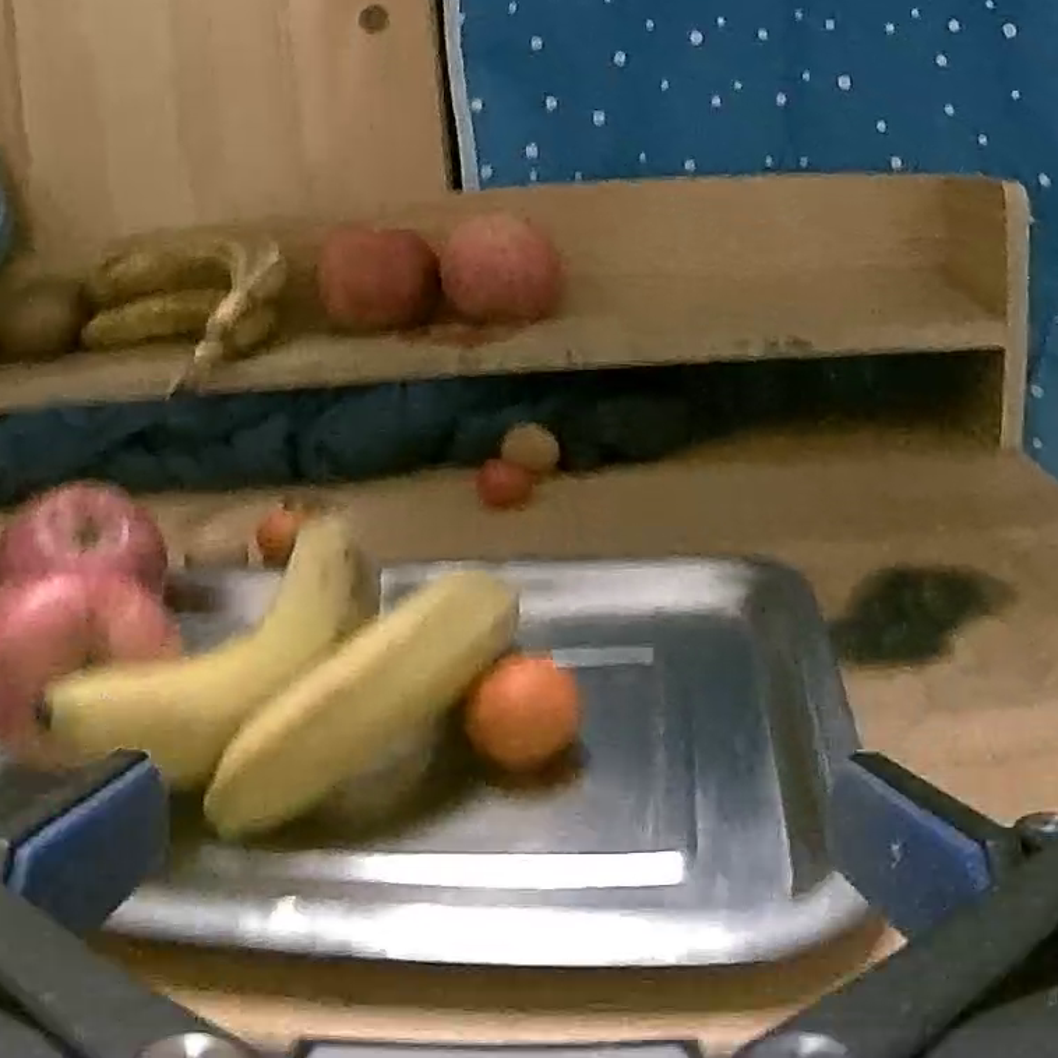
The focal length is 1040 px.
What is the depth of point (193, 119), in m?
0.607
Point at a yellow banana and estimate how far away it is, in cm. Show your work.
Location: (434, 642)
Opposite edges: (324, 659), (393, 749)
Apparent size = √((393 - 324)² + (749 - 659)²) = 113 px
Real size ≈ 3.0 cm
Distance from the camera = focal length · real size / apparent size = 1040 · 3.0 / 113 = 27.6 cm
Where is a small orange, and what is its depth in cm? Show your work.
Location: (521, 718)
Opposite edges: (482, 755), (566, 671)
Apparent size = √((566 - 482)² + (755 - 671)²) = 119 px
Real size ≈ 3.3 cm
Distance from the camera = focal length · real size / apparent size = 1040 · 3.3 / 119 = 28.8 cm
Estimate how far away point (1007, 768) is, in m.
0.253
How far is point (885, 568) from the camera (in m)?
0.382
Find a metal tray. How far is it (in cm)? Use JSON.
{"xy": [676, 845], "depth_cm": 24.7}
